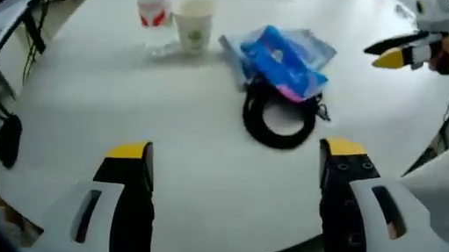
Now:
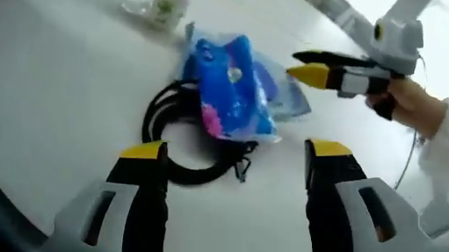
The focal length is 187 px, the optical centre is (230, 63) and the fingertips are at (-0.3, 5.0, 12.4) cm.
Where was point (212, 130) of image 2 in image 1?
[294, 98]
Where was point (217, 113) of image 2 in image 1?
[288, 87]
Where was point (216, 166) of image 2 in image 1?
[306, 122]
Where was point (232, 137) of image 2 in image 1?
[307, 96]
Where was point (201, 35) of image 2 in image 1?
[238, 41]
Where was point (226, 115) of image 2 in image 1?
[292, 85]
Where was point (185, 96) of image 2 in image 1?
[257, 88]
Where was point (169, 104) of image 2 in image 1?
[250, 101]
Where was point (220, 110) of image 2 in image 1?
[287, 84]
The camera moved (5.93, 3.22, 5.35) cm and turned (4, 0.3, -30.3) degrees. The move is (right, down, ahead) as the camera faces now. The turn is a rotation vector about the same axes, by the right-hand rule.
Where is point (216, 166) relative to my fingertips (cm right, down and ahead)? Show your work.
Same point in image 1: (306, 122)
Lens distortion: too large to triangulate
Estimated depth ≈ 16.9 cm
Right of the camera ≈ -1.4 cm
Down from the camera ≈ 10.4 cm
From the fingertips = (right, down, depth) − fingertips = (-1.4, 10.4, 16.9) − (-0.3, 5.0, 12.4) = (-1.1, 5.4, 4.5) cm
Between the fingers? no
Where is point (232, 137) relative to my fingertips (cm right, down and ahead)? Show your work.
Same point in image 1: (307, 96)
Lens distortion: too large to triangulate
Estimated depth ≈ 17.0 cm
Right of the camera ≈ 0.2 cm
Down from the camera ≈ 7.1 cm
From the fingertips = (right, down, depth) − fingertips = (0.2, 7.1, 17.0) − (-0.3, 5.0, 12.4) = (0.5, 2.1, 4.6) cm
Between the fingers? no
